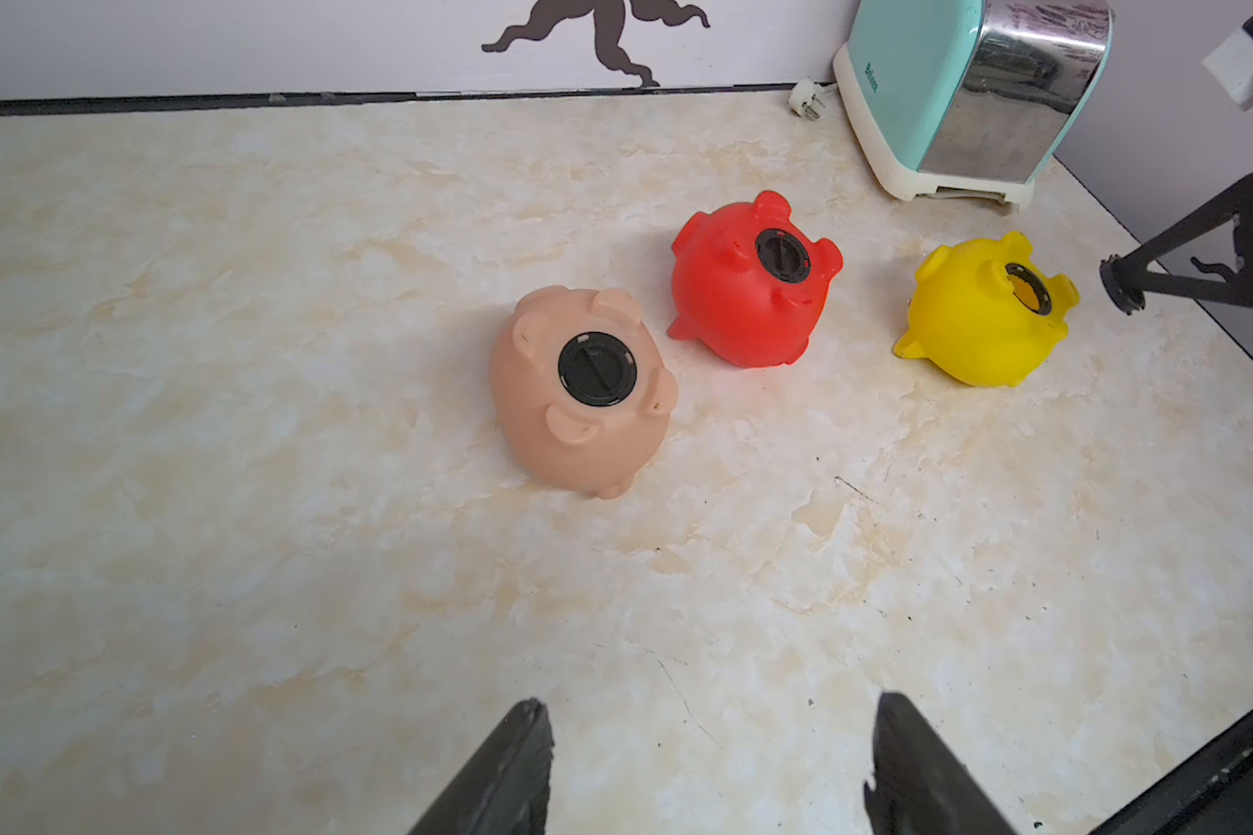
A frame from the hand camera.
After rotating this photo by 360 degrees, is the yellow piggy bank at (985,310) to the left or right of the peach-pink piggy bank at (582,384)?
right
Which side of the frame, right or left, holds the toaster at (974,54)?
right
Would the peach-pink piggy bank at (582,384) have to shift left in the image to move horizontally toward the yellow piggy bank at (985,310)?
no
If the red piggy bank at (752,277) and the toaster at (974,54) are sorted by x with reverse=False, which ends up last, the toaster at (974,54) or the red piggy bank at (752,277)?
the toaster
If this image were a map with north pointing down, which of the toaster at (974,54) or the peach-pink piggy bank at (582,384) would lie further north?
the peach-pink piggy bank
